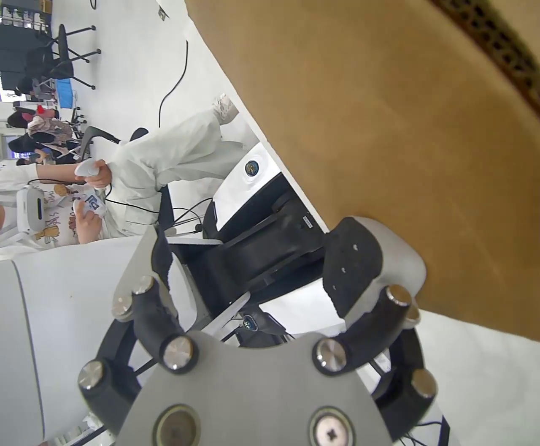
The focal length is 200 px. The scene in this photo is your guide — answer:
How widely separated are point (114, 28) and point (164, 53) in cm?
116.4

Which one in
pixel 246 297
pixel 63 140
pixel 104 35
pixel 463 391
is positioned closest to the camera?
pixel 463 391

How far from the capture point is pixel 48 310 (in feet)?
0.62

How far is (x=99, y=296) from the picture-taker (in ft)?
0.74

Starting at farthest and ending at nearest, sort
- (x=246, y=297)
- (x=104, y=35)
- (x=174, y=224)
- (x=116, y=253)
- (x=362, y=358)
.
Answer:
(x=104, y=35) > (x=174, y=224) > (x=246, y=297) > (x=116, y=253) > (x=362, y=358)

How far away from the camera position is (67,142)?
2.81m

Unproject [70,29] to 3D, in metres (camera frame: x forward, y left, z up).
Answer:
(2.593, 2.868, 2.831)

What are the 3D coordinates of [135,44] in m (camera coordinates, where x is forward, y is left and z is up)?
(1.631, 1.104, 1.524)

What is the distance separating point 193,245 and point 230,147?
44.2 centimetres

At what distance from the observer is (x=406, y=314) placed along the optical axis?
6.6cm

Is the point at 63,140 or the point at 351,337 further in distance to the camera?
the point at 63,140

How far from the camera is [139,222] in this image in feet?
2.53

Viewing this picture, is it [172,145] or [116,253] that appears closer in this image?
[116,253]

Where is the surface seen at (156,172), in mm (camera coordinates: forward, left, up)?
(665, 353, 152)

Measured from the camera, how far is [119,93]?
1.99 m

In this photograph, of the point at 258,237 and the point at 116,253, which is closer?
the point at 116,253

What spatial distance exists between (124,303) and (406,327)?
10.7cm

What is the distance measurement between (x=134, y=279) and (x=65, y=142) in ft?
13.49

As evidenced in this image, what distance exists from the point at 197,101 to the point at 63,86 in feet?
10.03

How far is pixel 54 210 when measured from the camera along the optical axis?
688 millimetres

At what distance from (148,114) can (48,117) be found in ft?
7.87

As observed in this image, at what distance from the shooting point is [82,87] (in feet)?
8.75

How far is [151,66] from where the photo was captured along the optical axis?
1528 millimetres
